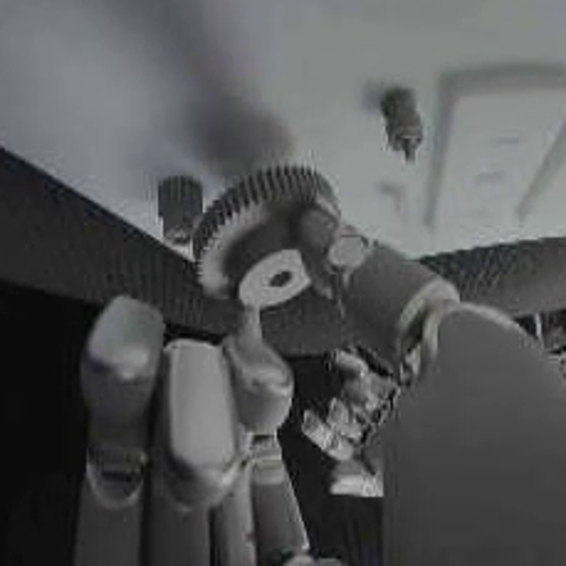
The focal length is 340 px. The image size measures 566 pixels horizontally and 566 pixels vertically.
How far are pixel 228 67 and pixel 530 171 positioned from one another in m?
0.150

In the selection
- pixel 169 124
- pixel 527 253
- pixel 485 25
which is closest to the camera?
pixel 485 25

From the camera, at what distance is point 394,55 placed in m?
0.102

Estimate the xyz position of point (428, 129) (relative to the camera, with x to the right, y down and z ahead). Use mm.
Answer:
(60, -55, 132)

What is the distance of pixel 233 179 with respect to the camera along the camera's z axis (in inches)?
6.31

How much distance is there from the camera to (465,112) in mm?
114

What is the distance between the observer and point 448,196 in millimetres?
173

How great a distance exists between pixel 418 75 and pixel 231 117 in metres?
0.070

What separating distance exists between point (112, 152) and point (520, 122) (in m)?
0.167

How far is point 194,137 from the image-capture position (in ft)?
0.434

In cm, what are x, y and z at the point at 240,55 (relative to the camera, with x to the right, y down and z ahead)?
(-1.4, -5.9, 10.2)

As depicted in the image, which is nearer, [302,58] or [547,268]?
[302,58]

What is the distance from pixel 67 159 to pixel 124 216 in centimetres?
4.9

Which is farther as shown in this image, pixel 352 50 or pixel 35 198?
pixel 35 198

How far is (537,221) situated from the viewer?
19.8cm

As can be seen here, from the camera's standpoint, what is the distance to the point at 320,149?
14.7 centimetres

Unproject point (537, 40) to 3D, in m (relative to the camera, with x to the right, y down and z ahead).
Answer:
(0.081, -0.070, 0.083)

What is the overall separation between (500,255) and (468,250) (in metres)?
0.044

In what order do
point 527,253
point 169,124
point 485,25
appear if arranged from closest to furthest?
point 485,25 < point 169,124 < point 527,253

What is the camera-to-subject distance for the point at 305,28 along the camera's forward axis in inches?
3.72

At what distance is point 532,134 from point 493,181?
39 mm

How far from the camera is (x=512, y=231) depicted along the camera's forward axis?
0.215 metres

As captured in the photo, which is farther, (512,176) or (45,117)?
(512,176)
